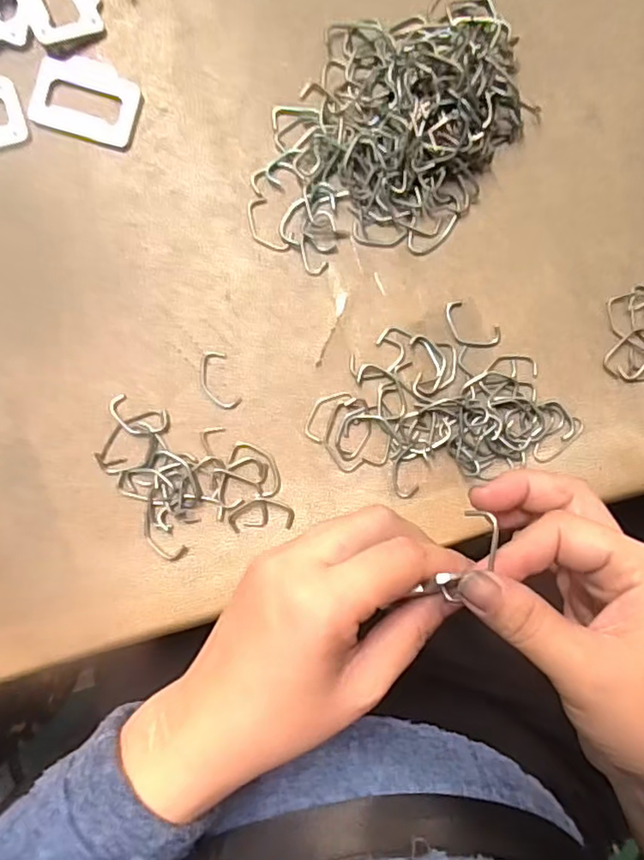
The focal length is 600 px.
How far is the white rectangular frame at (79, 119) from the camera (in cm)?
30.8
